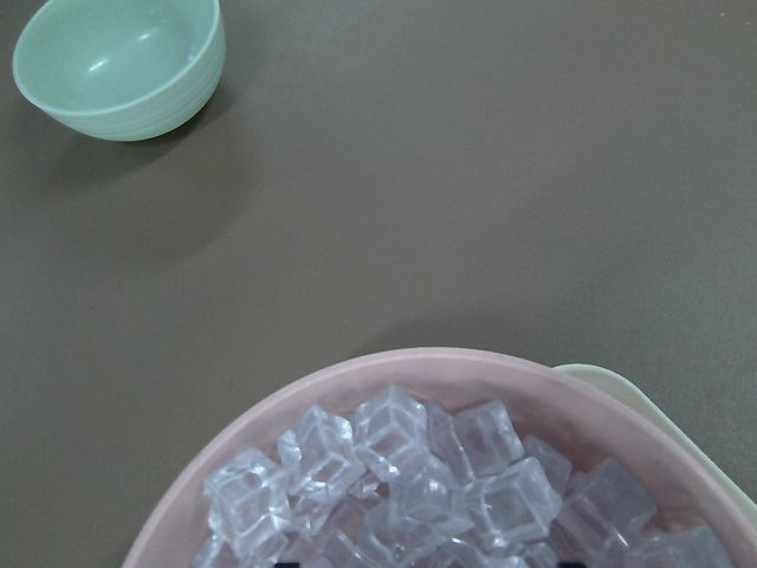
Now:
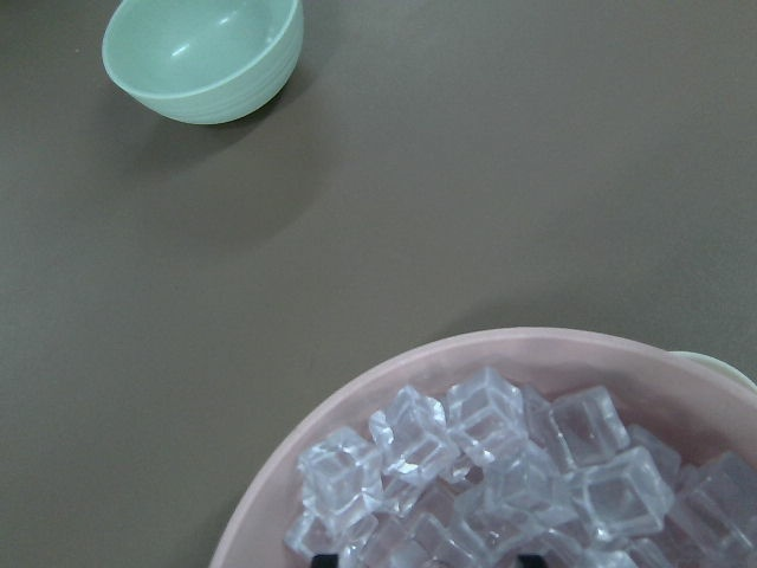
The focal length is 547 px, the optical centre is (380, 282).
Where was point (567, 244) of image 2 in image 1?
[478, 263]
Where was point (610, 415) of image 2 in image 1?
[506, 428]
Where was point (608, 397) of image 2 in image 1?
[504, 410]
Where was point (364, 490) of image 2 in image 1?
[272, 510]
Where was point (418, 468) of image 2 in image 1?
[325, 485]
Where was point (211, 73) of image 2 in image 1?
[131, 89]
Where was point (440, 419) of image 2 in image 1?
[348, 437]
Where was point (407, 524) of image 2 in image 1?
[319, 541]
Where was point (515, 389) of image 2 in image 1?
[419, 406]
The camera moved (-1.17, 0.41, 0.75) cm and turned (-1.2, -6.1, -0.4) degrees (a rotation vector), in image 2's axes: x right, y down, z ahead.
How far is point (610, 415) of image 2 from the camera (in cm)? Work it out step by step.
In image 1: (506, 428)
Lens distortion: small
Without the rotation = (506, 428) rotated by (1.2, 6.1, 0.4) degrees = (567, 421)
Disparity in x = 567 − 610 = -43 px
Pixels from centre = 567 − 380 = 187 px
Depth = (focal length × move right − pixels from centre × move ahead) / disparity = (547 × (-1.17) − 187 × 0.75) / (-43) = (-639.99 − 140.25) / (-43) = -780.24 / (-43) = 18.1 cm
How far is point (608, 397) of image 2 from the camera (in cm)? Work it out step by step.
In image 1: (504, 410)
Lens distortion: small
Without the rotation = (504, 410) rotated by (1.2, 6.1, 0.4) degrees = (565, 403)
Disparity in x = 565 − 608 = -43 px
Pixels from centre = 565 − 380 = 185 px
Depth = (focal length × move right − pixels from centre × move ahead) / disparity = (547 × (-1.17) − 185 × 0.75) / (-43) = (-639.99 − 138.75) / (-43) = -778.74 / (-43) = 18.1 cm
